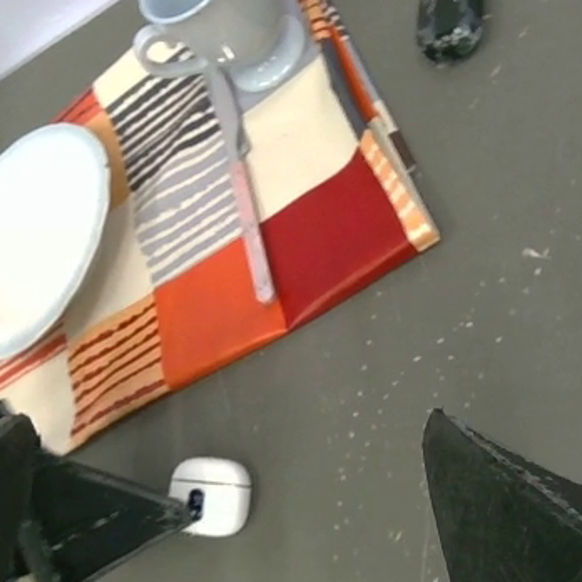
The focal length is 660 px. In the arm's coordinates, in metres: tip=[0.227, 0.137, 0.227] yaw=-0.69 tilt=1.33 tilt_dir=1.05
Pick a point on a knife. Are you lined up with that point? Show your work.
Knife: at (221, 94)
Going straight down, the gripper lands at: (483, 531)
Error right in the picture ≈ -0.146 m
Error up in the picture ≈ 0.335 m
Picture right, in the arm's axes = (cos(yaw), sin(yaw)) = (cos(-0.69), sin(-0.69)) = (0.771, -0.637)
Picture up, in the arm's axes = (-sin(yaw), cos(yaw)) = (0.637, 0.771)
Move = error right × picture right + error up × picture up = -0.146 × (0.771, -0.637) + 0.335 × (0.637, 0.771) = (0.101, 0.351) m
Goal = tip + move = (0.227, 0.137) + (0.101, 0.351) = (0.328, 0.488) m
Length of the move = √(0.101² + 0.351²) = 0.365 m
Lined up (within 0.02 m)? 0.365 ≥ 0.02, so no
